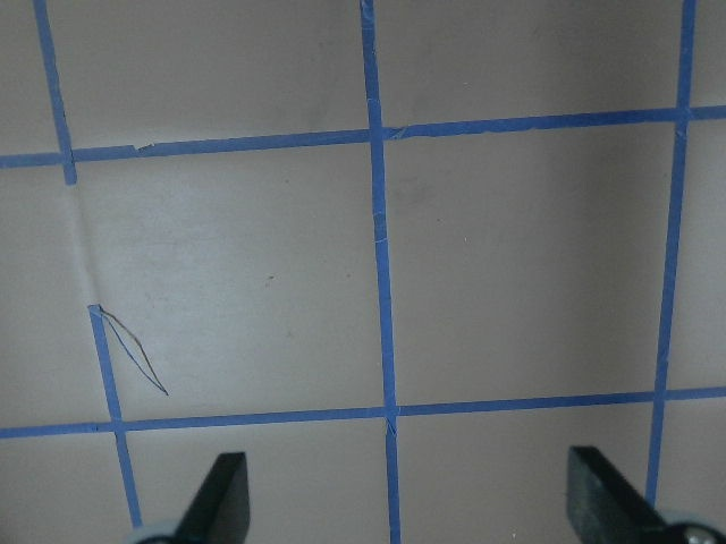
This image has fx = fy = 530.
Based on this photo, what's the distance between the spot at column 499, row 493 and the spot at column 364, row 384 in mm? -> 169
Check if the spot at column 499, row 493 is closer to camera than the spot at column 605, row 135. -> No
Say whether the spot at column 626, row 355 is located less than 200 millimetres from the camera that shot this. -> No
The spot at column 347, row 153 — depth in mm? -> 419
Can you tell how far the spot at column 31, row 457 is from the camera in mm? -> 487
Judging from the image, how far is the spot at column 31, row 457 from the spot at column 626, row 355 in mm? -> 549
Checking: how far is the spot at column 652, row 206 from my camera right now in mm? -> 429
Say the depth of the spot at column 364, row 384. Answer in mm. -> 469
